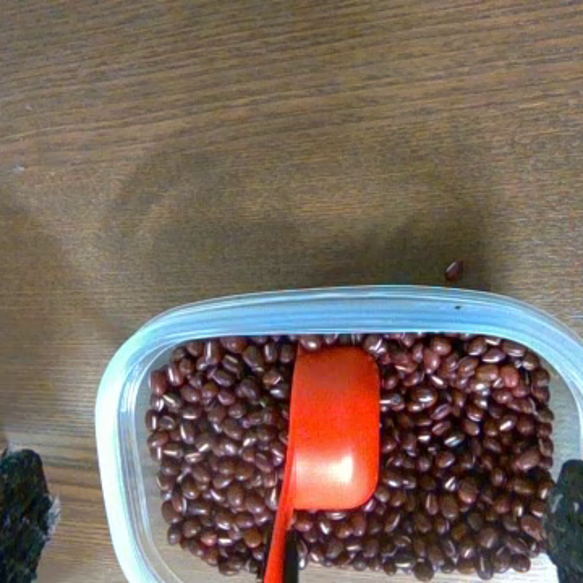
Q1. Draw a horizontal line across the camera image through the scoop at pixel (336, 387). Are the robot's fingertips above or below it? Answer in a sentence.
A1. In the camera image, the robot's fingertips are below the scoop at pixel (336, 387).

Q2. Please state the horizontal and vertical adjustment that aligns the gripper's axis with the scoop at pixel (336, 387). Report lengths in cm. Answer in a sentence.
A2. It's 0.9 centimetres to the right and 2.4 centimetres down.

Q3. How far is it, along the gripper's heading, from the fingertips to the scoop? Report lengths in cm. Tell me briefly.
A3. Estimated 6.3 centimetres.

